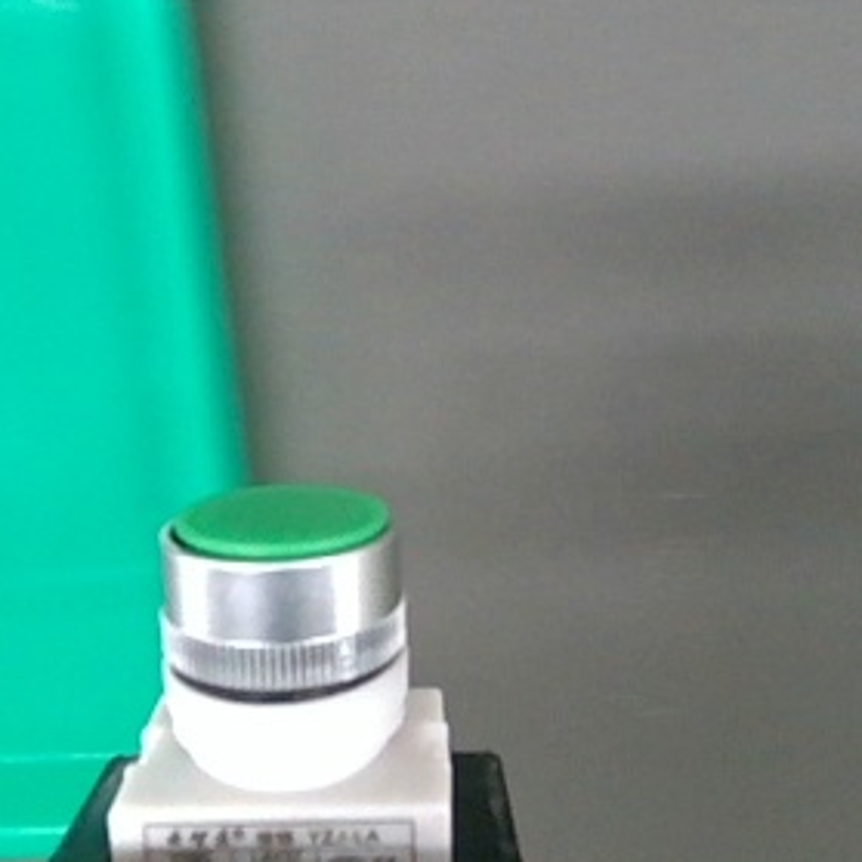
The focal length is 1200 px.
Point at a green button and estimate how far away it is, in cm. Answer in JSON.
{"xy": [270, 523], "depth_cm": 13.7}
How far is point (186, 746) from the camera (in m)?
0.137
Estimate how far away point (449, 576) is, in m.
0.418
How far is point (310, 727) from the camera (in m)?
0.129
